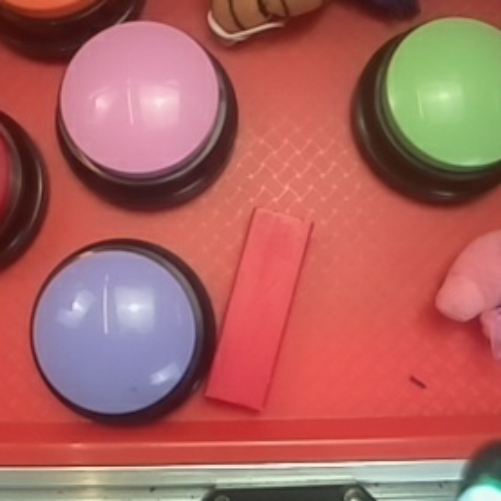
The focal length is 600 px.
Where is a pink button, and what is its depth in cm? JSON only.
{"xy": [141, 85], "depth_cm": 25.9}
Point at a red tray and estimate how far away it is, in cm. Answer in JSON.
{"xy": [382, 378], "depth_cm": 29.1}
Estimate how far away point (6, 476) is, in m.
0.291
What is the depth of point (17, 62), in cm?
29.5
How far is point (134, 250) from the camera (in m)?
0.267
